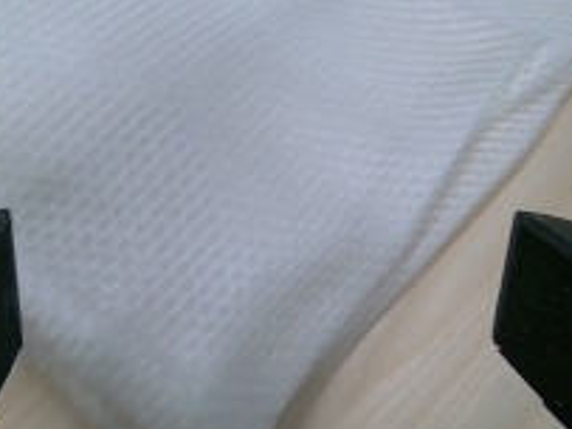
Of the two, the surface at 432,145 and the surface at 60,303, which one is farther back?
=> the surface at 432,145
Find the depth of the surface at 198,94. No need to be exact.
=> 18 centimetres
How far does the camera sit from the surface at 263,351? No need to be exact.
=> 16 centimetres
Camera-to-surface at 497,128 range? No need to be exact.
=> 20 centimetres
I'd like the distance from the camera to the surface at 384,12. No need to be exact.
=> 20 centimetres
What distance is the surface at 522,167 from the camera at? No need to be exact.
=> 20 centimetres
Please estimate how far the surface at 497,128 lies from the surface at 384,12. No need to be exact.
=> 5 centimetres
